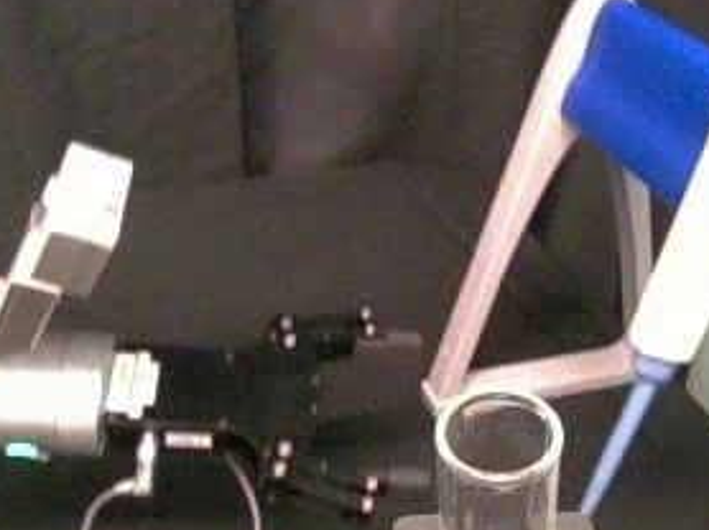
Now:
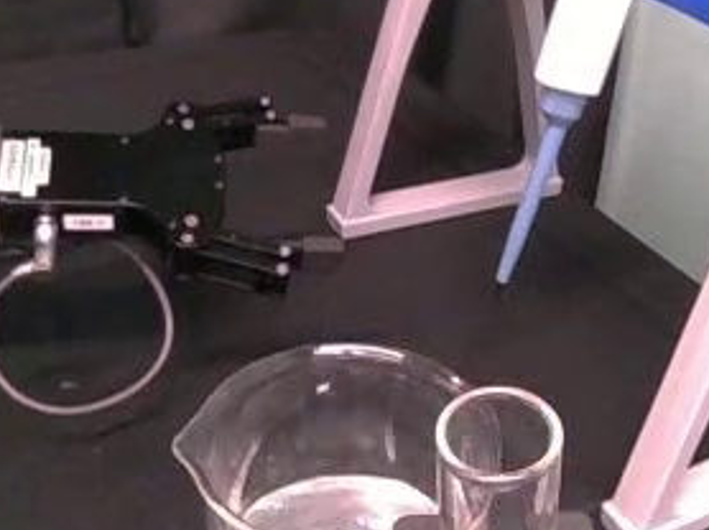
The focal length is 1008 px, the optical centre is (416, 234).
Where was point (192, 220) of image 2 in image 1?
[285, 448]
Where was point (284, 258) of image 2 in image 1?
[370, 492]
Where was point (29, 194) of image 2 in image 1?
[135, 415]
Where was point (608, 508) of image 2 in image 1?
out of view
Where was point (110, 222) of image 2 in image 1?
[209, 441]
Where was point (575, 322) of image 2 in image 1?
out of view
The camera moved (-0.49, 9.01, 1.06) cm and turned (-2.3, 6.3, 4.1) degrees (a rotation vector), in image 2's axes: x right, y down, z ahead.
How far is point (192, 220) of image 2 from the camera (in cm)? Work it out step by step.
Same point in image 1: (285, 448)
Lens distortion: small
Without the rotation = (285, 448) rotated by (2.3, -6.3, -4.1) degrees = (186, 423)
Parallax in y = 423 - 220 = 203 px
Pixels from centre = 423 - 234 = 189 px
Depth = (focal length * move down - pixels from centre * move ahead) / parallax = (1008 * 9.01 - 189 * 1.06) / 203 = (9082.08 - 200.34) / 203 = 8881.74 / 203 = 43.8 cm
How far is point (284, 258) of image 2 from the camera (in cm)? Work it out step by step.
Same point in image 1: (370, 492)
Lens distortion: small
Without the rotation = (370, 492) rotated by (2.3, -6.3, -4.1) degrees = (276, 458)
Parallax in y = 458 - 258 = 200 px
Pixels from centre = 458 - 234 = 224 px
Depth = (focal length * move down - pixels from centre * move ahead) / parallax = (1008 * 9.01 - 224 * 1.06) / 200 = (9082.08 - 237.44) / 200 = 8844.64 / 200 = 44.2 cm
